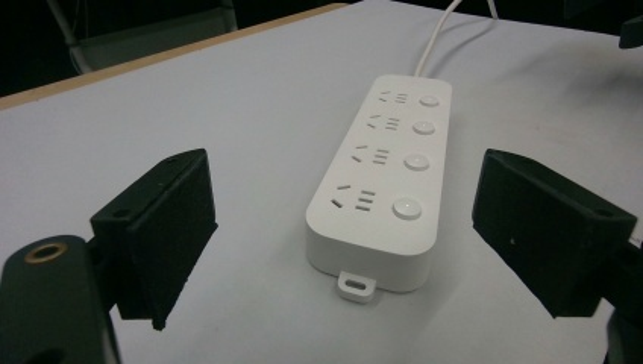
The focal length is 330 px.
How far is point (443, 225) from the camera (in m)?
0.207
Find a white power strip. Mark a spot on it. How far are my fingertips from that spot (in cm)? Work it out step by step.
Where the fingertips would meet: pixel (336, 167), depth ≈ 10.8 cm
White power strip: pixel (373, 208), depth ≈ 17.6 cm
Ahead = object depth - fingertip depth = 17.6 - 10.8 = 6.8 cm
Right of the fingertips ≈ 2.3 cm
Down from the fingertips ≈ 1.9 cm
Distance = √(ahead² + right² + down²) = √(6.8² + 2.3² + 1.9²) = 7.4 cm
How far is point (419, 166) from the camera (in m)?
0.201
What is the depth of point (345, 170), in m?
0.202
